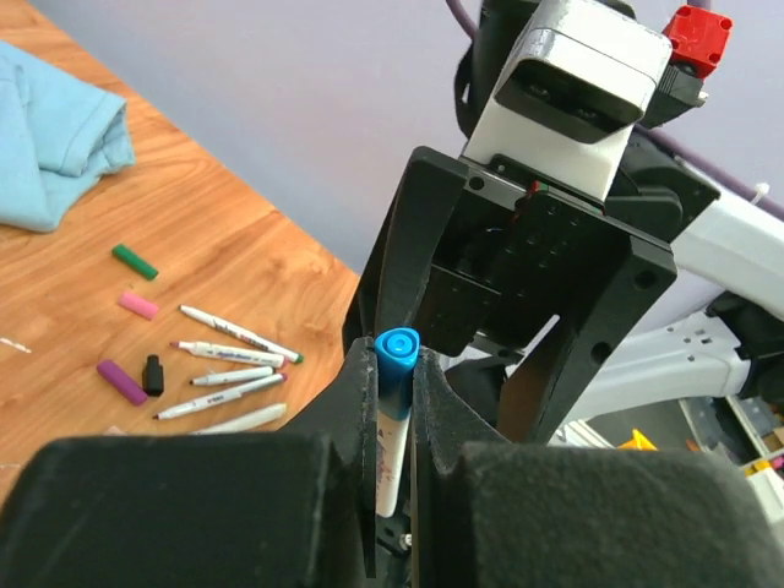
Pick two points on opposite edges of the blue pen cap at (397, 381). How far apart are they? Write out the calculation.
Actual size ≈ 2.6 cm
Endpoints: (397, 328), (397, 418)
Size in pixels = 418 - 328 = 90 px
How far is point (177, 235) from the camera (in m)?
0.501
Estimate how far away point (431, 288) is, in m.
0.208
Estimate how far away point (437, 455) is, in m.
0.068
